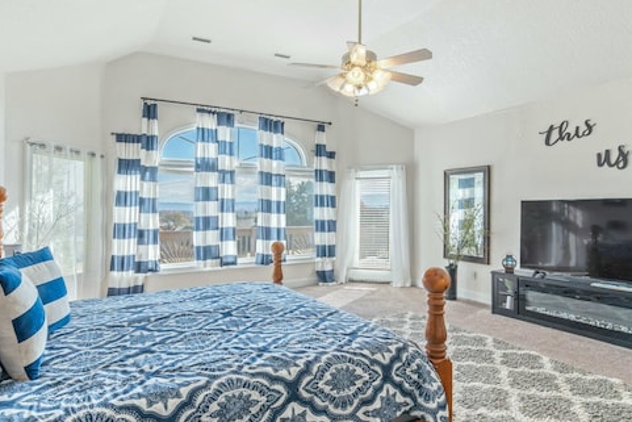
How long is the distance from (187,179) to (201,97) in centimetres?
108

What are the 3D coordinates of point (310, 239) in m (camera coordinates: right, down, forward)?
(-0.09, 0.45, 5.92)

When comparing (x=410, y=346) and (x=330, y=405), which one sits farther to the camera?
(x=410, y=346)

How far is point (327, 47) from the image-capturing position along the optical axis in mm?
4342

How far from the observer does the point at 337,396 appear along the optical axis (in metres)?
1.46

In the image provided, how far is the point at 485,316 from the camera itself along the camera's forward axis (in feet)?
14.4

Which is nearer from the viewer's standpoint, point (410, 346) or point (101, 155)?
point (410, 346)

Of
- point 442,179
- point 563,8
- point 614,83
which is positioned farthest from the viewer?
point 442,179

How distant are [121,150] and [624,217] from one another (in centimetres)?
519

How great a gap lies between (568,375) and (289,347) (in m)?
2.35

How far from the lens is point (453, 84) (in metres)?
4.62

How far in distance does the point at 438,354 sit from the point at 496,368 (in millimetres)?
1463

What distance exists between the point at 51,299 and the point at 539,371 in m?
3.20

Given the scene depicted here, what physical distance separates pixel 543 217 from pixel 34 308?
4483 millimetres

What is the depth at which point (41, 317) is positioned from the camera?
149cm

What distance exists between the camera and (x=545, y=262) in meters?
4.14

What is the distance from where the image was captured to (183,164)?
192 inches

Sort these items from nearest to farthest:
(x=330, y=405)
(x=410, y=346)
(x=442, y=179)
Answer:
(x=330, y=405) < (x=410, y=346) < (x=442, y=179)

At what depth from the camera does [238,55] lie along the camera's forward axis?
4675mm

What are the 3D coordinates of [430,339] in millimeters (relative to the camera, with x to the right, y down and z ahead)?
(524, 594, 1766)

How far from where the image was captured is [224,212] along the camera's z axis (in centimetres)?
498

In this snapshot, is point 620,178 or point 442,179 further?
point 442,179

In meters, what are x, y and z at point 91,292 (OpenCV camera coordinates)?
(-2.48, 0.90, 4.12)
